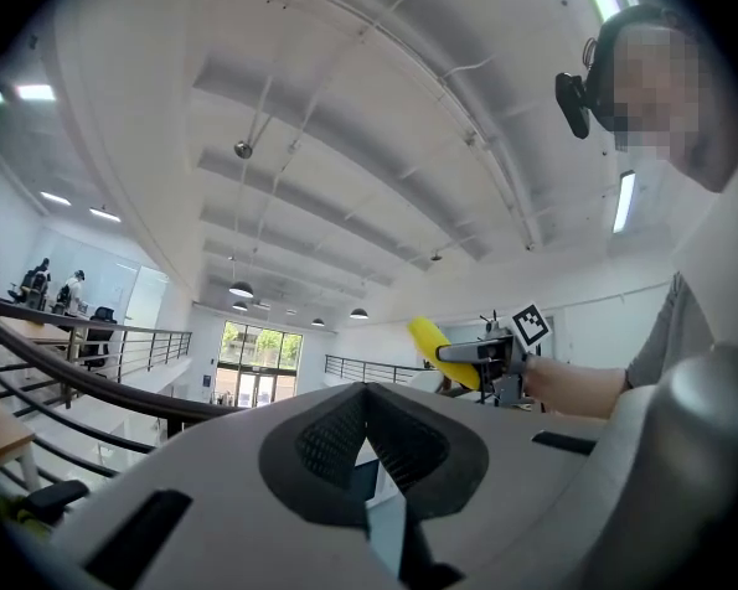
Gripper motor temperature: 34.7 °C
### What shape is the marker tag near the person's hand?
Square

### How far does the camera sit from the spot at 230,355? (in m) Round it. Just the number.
6.0

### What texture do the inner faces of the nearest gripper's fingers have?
A dark mesh-like grid

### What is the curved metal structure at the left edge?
A balcony railing

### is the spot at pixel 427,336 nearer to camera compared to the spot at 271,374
Yes

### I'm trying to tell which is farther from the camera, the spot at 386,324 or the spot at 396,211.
spot at 386,324

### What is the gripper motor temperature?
The gripper motor temperature is 34.7 °C.

